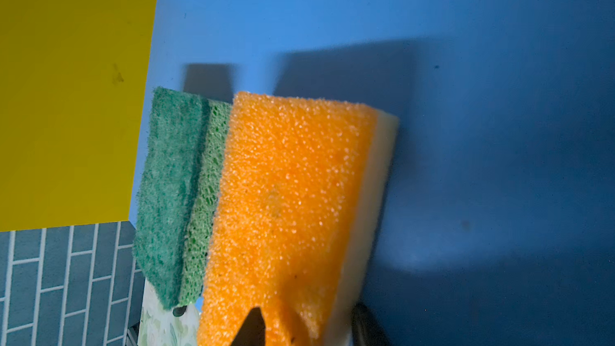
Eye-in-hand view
How far in the gripper's pointing direction does the askew orange sponge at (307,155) lie beyond the fingertips?
Answer:
Approximately 21 millimeters
How far apart sideways are the gripper tips and the askew orange sponge, and in what direction?
Answer:
2 millimeters right
